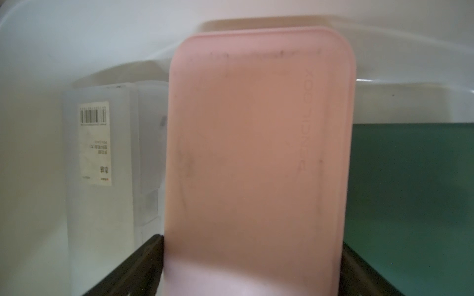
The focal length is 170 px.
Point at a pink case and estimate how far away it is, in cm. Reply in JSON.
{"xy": [256, 140], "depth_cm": 8.1}
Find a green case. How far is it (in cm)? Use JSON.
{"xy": [410, 192], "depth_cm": 8.8}
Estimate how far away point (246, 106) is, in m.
0.079
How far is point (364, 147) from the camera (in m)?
0.093
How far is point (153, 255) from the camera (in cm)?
8.6
